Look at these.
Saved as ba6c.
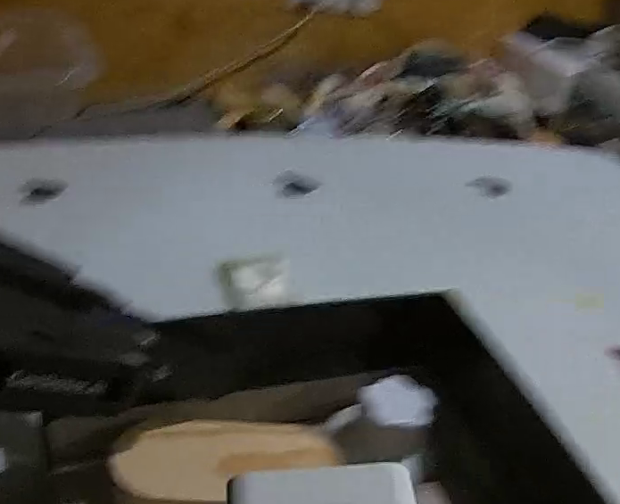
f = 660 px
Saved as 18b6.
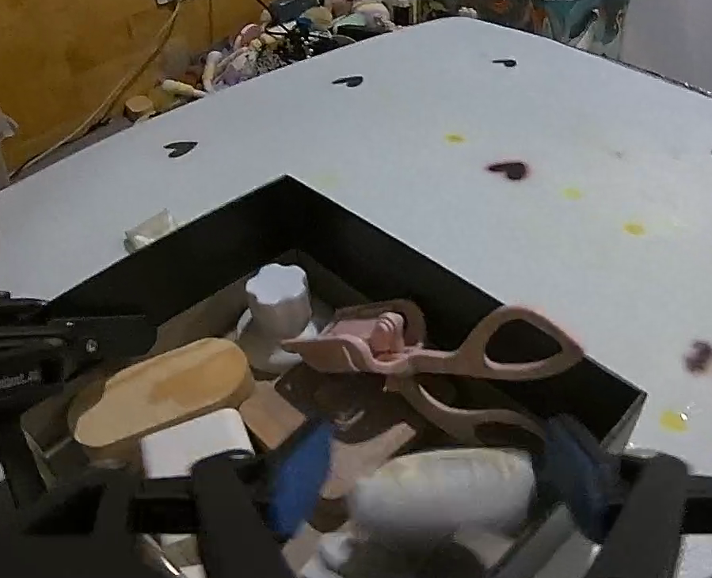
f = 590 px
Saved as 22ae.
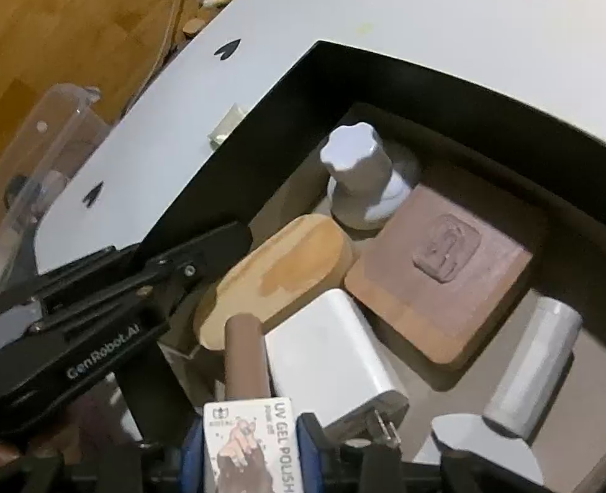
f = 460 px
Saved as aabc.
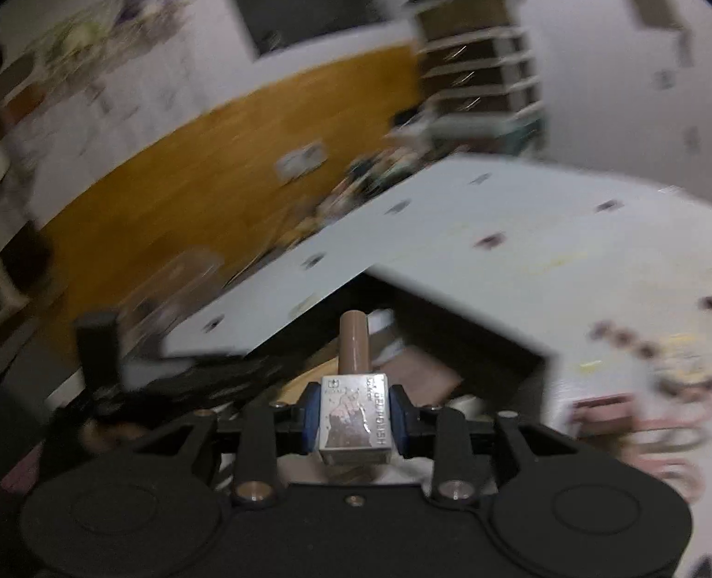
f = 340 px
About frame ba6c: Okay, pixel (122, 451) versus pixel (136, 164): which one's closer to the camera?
pixel (122, 451)

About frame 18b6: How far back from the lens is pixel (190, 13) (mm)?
1035

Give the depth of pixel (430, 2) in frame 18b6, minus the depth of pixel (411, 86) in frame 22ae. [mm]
896

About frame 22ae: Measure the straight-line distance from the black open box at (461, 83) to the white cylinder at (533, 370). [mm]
98

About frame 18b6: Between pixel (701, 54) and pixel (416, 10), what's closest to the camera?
pixel (701, 54)

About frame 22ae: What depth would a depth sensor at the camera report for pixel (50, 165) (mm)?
586

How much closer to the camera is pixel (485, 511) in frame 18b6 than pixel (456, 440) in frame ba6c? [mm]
131

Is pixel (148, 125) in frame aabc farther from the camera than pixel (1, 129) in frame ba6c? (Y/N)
Y

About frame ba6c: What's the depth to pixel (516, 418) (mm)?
238

